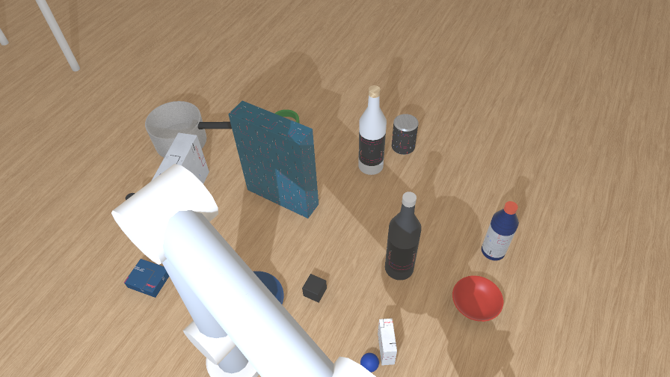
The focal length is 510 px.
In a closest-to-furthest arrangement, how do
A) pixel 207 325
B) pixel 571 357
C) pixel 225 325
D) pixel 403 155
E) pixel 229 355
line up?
pixel 225 325 < pixel 207 325 < pixel 229 355 < pixel 571 357 < pixel 403 155

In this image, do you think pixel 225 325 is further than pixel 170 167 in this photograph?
No

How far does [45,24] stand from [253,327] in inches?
79.58

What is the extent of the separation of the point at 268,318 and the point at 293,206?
2.740 feet

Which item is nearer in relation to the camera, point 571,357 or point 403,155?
point 571,357

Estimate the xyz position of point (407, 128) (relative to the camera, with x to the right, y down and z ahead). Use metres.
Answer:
(0.215, -0.178, 1.506)

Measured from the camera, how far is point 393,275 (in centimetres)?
130.7

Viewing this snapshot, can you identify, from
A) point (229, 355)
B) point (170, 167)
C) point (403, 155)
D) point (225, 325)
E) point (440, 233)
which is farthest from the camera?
point (403, 155)

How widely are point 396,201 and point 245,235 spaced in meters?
0.441

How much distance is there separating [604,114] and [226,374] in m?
1.415

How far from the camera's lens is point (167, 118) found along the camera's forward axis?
1.663 metres

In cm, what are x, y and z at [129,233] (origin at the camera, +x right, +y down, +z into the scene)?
(-28.4, 6.3, 70.4)

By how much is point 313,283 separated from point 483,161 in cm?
66.9

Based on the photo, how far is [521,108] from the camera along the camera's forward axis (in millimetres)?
1705

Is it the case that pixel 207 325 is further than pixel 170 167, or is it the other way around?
pixel 207 325

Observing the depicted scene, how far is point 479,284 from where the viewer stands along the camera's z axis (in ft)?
4.220

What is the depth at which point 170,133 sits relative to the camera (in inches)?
65.64

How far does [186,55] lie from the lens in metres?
1.933

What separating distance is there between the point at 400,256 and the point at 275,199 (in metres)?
0.426

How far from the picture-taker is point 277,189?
1419mm

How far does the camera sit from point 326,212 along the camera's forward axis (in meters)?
1.456

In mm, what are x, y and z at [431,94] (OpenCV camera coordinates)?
(332, -324, 1761)

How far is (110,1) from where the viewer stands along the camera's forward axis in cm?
218.7
